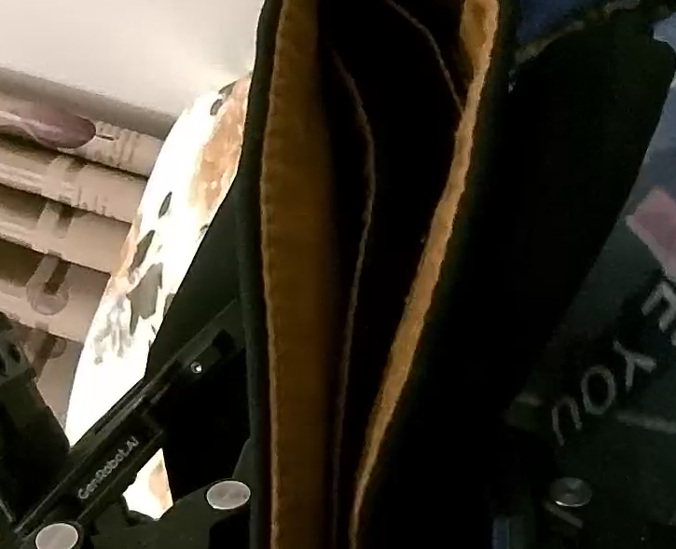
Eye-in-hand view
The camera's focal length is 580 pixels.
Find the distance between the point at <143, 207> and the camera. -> It's 82.0 centimetres away.
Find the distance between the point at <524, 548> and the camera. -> It's 7.1 centimetres away.
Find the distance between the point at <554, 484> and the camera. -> It's 8.2 centimetres away.
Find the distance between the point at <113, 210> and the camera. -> It's 95.4 centimetres away.
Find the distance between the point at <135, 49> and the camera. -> It's 78.6 centimetres away.
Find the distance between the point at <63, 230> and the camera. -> It's 92.6 centimetres away.
